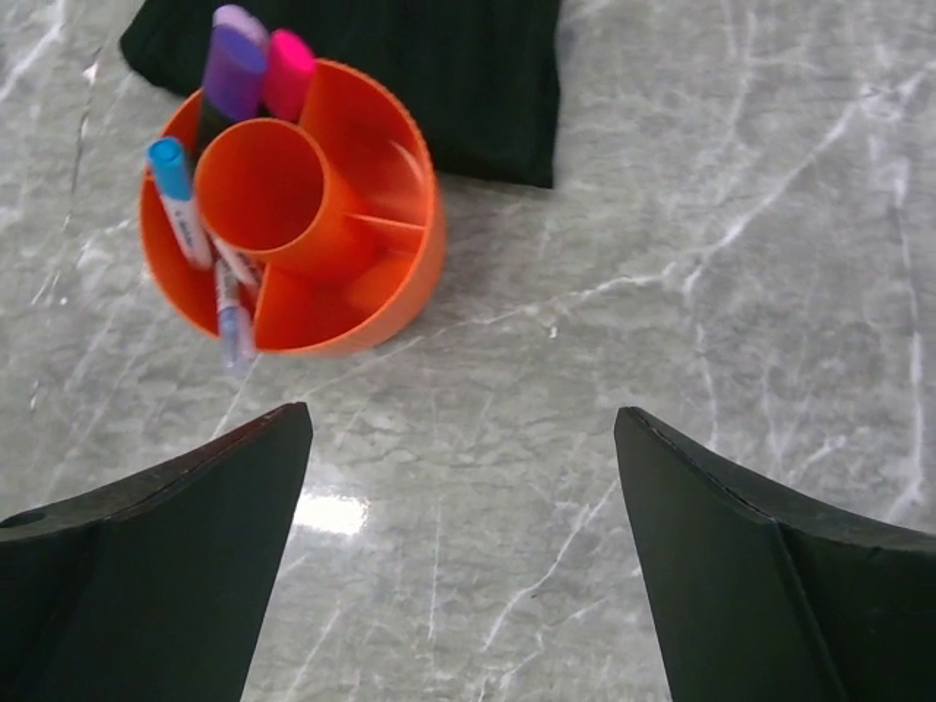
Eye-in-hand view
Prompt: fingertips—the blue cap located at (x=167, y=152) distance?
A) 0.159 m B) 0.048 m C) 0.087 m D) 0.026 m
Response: A) 0.159 m

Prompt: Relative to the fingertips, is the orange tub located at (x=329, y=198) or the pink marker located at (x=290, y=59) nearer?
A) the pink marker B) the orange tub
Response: B) the orange tub

